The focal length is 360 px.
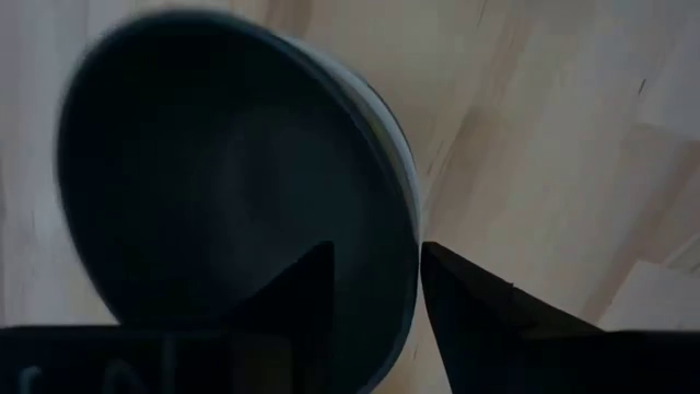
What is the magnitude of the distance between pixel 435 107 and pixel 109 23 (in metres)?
0.213

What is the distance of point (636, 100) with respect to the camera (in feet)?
0.667

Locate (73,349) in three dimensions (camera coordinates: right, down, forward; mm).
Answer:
(-27, 14, 34)

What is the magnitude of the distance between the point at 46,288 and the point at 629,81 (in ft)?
1.464

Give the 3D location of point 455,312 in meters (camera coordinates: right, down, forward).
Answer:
(0.023, 0.025, 0.080)

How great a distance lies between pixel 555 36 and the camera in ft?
0.651

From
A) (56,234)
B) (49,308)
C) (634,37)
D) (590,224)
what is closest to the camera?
(634,37)

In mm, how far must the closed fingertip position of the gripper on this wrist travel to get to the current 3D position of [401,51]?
148

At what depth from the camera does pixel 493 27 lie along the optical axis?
201mm

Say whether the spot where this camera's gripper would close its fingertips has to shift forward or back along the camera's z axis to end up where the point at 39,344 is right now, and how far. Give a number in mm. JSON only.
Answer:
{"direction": "back", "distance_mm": 75}

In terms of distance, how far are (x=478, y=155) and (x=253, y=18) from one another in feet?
0.534

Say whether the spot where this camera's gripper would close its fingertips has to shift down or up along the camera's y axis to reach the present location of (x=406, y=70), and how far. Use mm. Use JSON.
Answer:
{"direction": "up", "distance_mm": 98}

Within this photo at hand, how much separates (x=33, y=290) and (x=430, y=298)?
0.353 metres

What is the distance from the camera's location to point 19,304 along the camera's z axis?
300 millimetres

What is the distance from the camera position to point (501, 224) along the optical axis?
0.768 ft

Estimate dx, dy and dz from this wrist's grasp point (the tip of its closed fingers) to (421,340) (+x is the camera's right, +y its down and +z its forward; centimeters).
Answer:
(4.2, 8.7, 15.8)

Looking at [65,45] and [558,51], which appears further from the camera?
[65,45]

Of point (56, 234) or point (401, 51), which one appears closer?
point (401, 51)

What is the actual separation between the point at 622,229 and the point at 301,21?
0.241m

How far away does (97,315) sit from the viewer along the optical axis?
0.294 m

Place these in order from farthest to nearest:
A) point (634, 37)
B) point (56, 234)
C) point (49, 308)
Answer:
point (49, 308)
point (56, 234)
point (634, 37)

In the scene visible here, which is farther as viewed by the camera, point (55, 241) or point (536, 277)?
point (55, 241)

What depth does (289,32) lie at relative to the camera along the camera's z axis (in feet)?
0.701

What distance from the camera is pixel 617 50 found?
7.76 inches

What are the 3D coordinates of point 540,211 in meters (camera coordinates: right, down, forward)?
(0.122, 0.007, 0.229)

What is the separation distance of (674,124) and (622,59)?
5.0 centimetres

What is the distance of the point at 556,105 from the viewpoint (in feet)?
0.686
